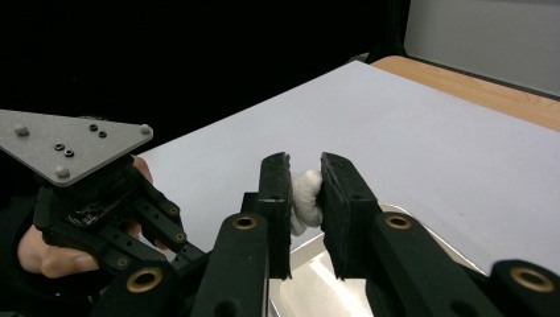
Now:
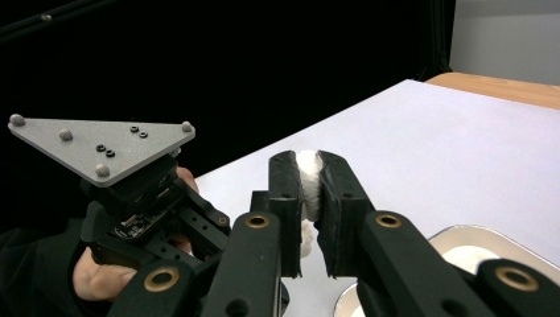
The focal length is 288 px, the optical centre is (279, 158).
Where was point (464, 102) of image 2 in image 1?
[400, 88]
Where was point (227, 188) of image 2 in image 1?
[177, 163]
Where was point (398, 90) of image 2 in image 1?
[346, 71]
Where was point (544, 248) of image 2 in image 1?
[437, 223]
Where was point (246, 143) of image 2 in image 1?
[200, 112]
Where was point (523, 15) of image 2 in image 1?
[467, 0]
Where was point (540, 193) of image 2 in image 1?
[444, 176]
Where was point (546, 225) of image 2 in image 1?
[442, 203]
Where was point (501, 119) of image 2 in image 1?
[427, 107]
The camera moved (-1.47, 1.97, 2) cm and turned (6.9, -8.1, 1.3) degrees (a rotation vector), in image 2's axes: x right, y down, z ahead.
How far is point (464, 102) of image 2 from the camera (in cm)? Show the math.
In image 1: (400, 88)
Lens distortion: small
With the camera's turn undone = (400, 88) rotated by (-6.9, 8.1, -1.3) degrees = (446, 117)
Disparity in x = 446 − 464 = -18 px
Pixels from centre = 446 − 279 = 167 px
Depth = (focal length × move right − pixels from centre × move ahead) ÷ disparity = (288 × (-1.47) − 167 × 2) ÷ (-18) = (-423.36 − 334) ÷ (-18) = -757.36 ÷ (-18) = 42.1 cm
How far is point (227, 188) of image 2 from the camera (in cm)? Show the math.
In image 1: (177, 163)
Lens distortion: small
With the camera's turn undone = (177, 163) rotated by (-6.9, 8.1, -1.3) degrees = (221, 199)
Disparity in y = 199 − 188 = 11 px
Pixels from centre = 199 − 158 = 41 px
Depth = (focal length × move down − pixels from centre × move ahead) ÷ disparity = (288 × 1.97 − 41 × 2) ÷ 11 = (567.36 − 82) ÷ 11 = 485.36 ÷ 11 = 44.1 cm
